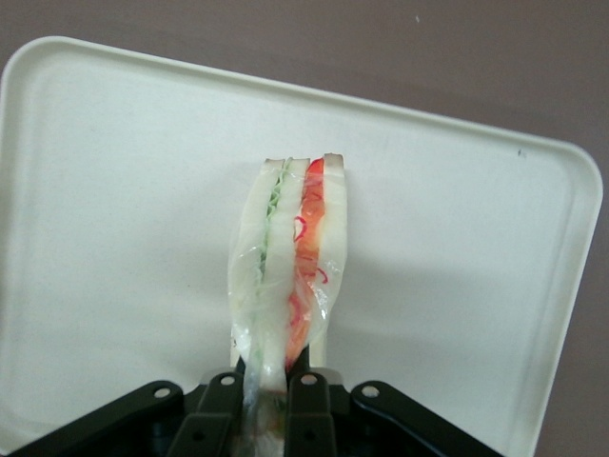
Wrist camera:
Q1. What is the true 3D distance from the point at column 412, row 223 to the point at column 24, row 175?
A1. 24.9 cm

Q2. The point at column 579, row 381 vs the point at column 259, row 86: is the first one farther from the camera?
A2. yep

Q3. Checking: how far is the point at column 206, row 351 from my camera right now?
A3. 24.7 cm

